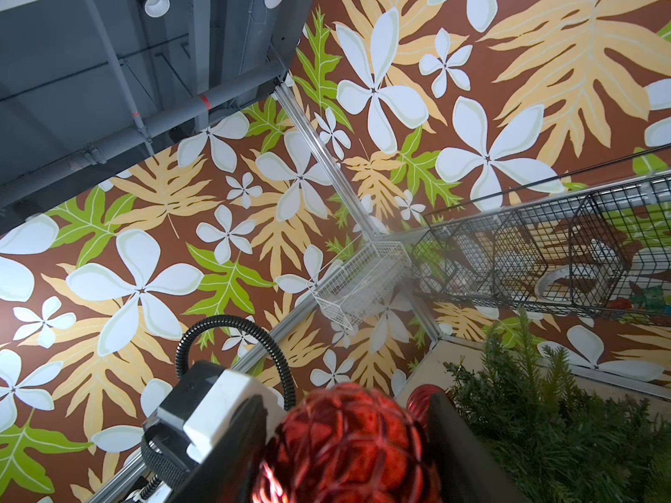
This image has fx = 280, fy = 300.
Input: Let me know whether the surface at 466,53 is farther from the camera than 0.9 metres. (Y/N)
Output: N
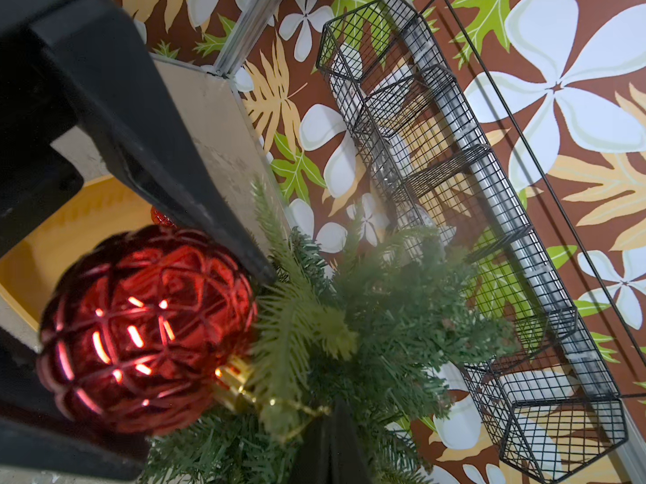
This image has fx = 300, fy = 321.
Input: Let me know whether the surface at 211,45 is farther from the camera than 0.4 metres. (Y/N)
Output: Y
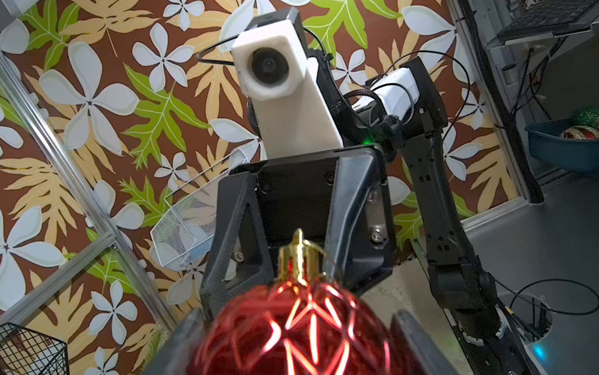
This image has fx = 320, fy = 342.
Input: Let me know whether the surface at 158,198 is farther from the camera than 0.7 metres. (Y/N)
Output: Y
